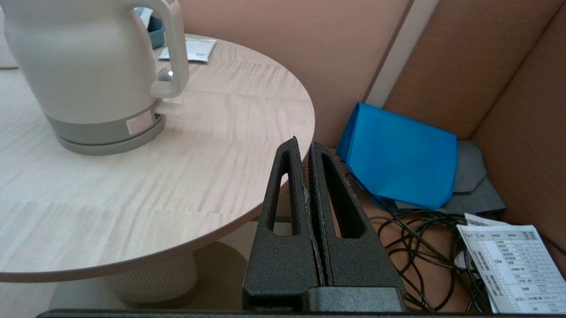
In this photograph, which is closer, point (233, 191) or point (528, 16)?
point (233, 191)

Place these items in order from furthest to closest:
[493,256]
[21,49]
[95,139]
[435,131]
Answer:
[435,131], [493,256], [95,139], [21,49]

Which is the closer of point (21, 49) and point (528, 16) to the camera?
point (21, 49)

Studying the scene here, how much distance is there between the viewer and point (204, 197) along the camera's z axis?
33.9 cm

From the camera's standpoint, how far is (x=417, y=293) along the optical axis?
0.590 meters

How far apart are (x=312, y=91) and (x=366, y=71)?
0.524 feet

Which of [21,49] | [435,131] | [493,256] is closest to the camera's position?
[21,49]

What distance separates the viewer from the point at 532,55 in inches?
27.00

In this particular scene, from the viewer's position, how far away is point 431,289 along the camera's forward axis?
0.606 metres

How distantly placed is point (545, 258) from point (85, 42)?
0.907 meters

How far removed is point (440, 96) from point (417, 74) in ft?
0.318

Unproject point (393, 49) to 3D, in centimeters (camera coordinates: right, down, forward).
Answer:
(28.6, -29.0, 74.7)

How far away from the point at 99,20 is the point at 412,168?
2.362 feet

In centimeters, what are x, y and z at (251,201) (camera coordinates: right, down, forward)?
(-4.0, 5.0, 33.9)

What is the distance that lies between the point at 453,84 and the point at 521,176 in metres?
0.287

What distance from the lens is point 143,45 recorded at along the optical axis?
33.5cm

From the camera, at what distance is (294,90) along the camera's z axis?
53.4 cm

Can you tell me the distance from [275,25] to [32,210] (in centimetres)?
59.1

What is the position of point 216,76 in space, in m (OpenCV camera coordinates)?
(-0.130, -0.156, 0.536)

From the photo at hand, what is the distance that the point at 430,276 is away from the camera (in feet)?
2.057

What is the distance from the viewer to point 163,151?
38.7 centimetres

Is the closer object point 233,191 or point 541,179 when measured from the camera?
point 233,191

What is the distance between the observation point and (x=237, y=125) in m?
0.447
